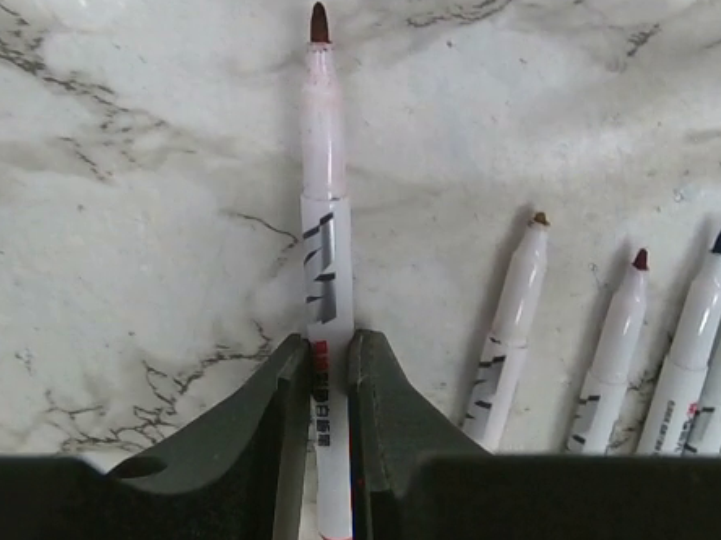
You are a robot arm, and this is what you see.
In the actual world, the surface at (666, 286) is how far from the white pen seen at (322, 226)?
A: 6.1 cm
B: 4.3 cm
C: 8.7 cm
Answer: C
In the actual world, the surface at (653, 214) is how far from the surface at (489, 409)?
A: 2.1 cm
B: 5.9 cm
C: 3.6 cm
D: 9.9 cm
Answer: B
In the actual world, the surface at (135, 365) is how far from the surface at (486, 216)?
A: 16.4 cm
B: 8.8 cm
Answer: B
